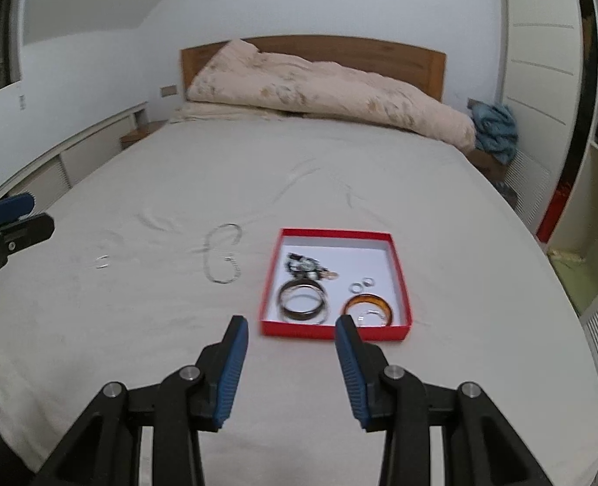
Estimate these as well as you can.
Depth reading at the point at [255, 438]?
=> 24.2 cm
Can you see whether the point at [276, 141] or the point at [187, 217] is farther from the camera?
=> the point at [276, 141]
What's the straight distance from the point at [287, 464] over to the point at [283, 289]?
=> 26.2 cm
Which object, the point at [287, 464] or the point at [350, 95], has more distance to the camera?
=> the point at [350, 95]
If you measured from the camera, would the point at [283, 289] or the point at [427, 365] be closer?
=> the point at [427, 365]
